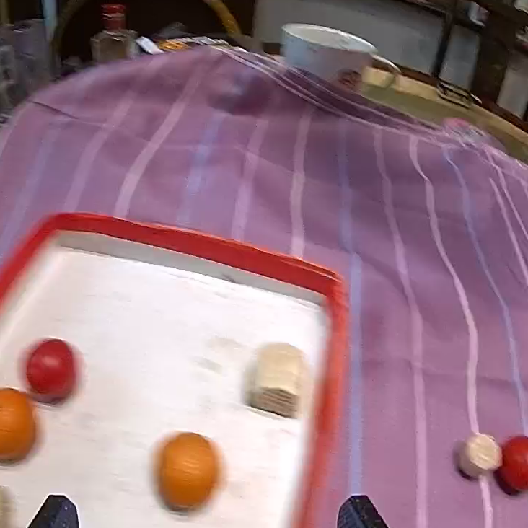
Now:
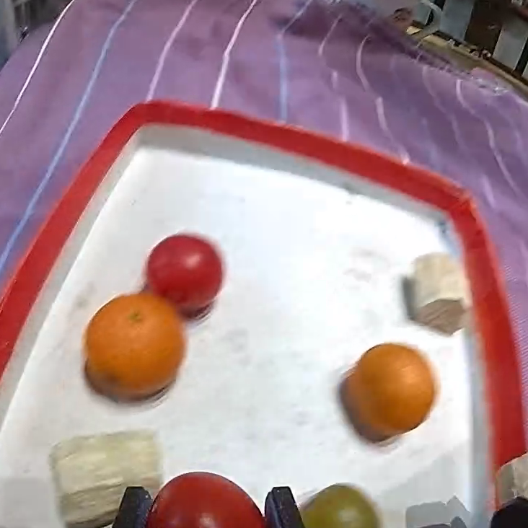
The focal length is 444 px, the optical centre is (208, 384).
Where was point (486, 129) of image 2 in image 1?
[426, 190]
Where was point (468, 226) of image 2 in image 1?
[333, 309]
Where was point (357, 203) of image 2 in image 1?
[233, 293]
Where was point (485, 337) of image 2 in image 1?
[316, 422]
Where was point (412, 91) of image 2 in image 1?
[354, 156]
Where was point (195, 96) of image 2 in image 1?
[110, 197]
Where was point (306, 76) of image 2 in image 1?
[221, 162]
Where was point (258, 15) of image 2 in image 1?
[197, 99]
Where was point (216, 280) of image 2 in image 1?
[72, 376]
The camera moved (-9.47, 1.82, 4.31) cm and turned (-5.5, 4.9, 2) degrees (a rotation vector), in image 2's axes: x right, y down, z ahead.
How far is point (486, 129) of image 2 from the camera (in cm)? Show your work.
Match in image 1: (426, 190)
Lens distortion: too large to triangulate
Estimated depth ≈ 31.4 cm
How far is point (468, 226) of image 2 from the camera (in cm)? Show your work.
Match in image 1: (333, 309)
Lens distortion: too large to triangulate
Estimated depth ≈ 20.6 cm
